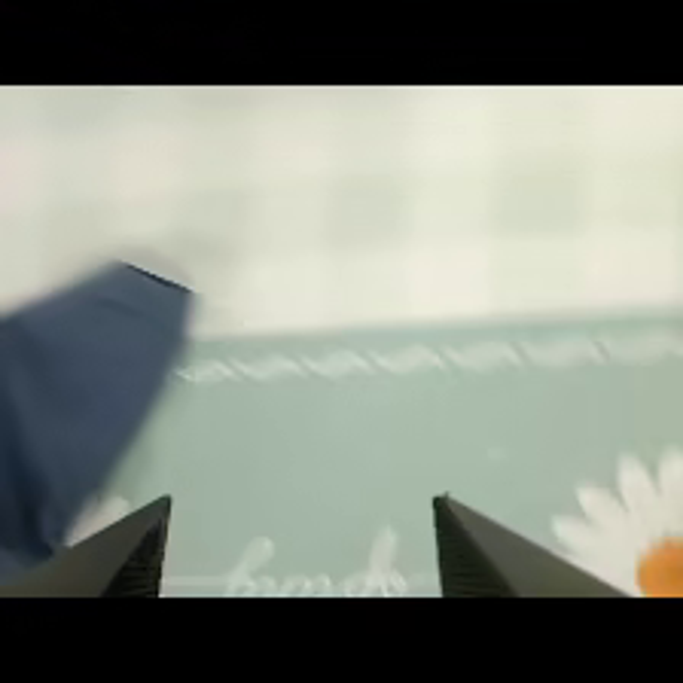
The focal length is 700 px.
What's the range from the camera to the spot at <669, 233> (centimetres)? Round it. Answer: approximately 31 centimetres
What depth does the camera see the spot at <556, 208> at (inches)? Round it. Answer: approximately 13 inches
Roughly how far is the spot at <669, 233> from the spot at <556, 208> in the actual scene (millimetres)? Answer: approximately 49 millimetres
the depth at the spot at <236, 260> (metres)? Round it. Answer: approximately 0.36 metres
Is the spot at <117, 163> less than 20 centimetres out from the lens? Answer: no
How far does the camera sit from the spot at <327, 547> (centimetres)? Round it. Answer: approximately 36 centimetres
